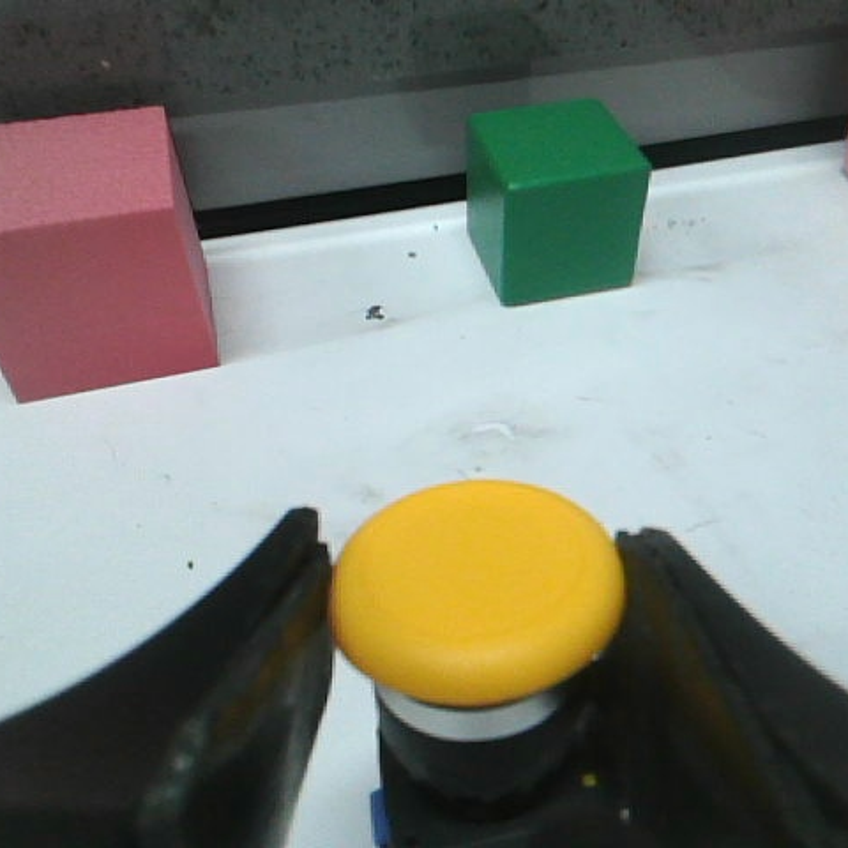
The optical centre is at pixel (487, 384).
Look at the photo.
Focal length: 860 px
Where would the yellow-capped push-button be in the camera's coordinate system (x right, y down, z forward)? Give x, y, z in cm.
(-0.1, 2.5, 10.5)
